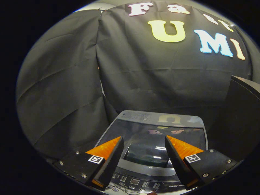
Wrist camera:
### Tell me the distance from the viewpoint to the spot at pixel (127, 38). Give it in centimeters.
57.6 cm

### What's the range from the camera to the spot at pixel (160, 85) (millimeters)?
669 mm

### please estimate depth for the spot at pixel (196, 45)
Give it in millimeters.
441 mm

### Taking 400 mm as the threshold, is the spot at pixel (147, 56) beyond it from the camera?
Yes

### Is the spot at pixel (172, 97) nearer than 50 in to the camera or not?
Yes

